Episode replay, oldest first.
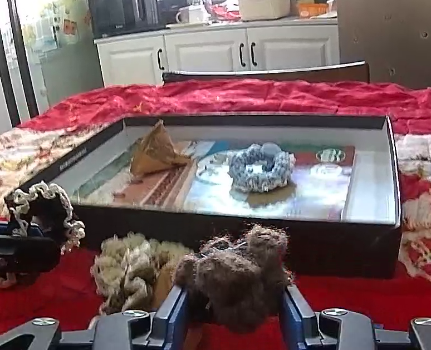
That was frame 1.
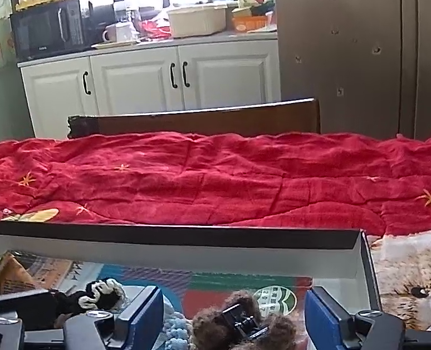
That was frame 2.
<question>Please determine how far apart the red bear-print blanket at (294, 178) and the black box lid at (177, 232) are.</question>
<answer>About 7.1 in, straight-line.</answer>
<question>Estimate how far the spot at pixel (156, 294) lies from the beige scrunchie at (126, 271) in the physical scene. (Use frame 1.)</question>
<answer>Roughly 0.7 in.</answer>
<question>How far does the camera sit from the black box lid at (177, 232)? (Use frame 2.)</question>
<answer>I'd say 11.6 in.</answer>
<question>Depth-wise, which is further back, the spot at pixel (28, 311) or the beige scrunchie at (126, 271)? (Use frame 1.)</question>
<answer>The spot at pixel (28, 311) is the farther one.</answer>
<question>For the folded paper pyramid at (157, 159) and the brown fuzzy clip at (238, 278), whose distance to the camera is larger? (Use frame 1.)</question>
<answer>The folded paper pyramid is further away.</answer>
